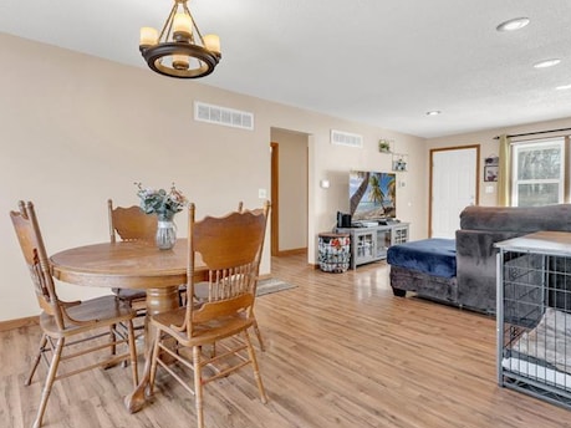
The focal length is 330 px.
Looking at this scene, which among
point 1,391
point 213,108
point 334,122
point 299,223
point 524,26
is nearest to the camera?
point 1,391

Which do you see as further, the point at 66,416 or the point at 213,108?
the point at 213,108

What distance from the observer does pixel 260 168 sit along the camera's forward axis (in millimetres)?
4264

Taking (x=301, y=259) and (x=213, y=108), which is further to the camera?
(x=301, y=259)

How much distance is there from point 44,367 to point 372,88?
13.6 feet

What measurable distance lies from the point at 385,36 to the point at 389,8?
43cm

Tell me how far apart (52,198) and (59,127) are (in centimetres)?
62

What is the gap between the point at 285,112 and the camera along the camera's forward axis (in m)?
4.58

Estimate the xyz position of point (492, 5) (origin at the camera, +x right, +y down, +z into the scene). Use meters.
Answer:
(1.39, -1.43, 2.32)

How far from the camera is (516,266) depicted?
2.63 meters

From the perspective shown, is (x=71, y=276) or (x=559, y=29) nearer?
(x=71, y=276)

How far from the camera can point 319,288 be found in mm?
4023

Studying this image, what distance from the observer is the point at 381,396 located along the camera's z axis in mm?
1854

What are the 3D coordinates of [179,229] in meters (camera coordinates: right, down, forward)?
(-1.20, 0.17, 3.59)

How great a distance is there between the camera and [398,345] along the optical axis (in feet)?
8.20

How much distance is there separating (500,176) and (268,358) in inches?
238

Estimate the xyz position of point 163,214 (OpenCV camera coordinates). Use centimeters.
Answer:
(-75, 0, 195)

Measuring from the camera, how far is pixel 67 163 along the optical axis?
107 inches

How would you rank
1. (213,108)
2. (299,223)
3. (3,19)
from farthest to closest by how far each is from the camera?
(299,223), (213,108), (3,19)

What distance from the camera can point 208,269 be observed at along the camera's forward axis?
1509mm

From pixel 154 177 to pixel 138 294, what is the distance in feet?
4.86

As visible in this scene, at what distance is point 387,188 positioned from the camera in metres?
5.98

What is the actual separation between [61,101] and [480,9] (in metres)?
3.35
